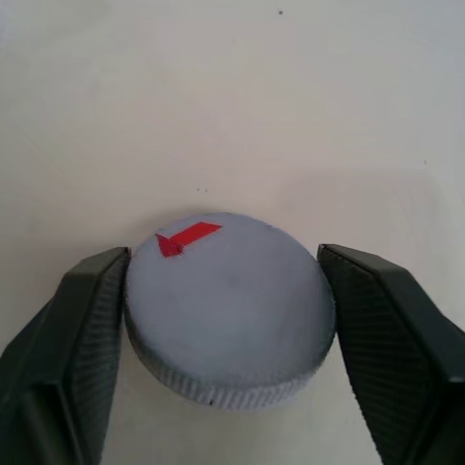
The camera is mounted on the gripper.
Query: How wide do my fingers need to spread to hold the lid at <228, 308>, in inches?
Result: Around 1.8 inches
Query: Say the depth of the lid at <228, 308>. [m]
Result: Around 0.084 meters
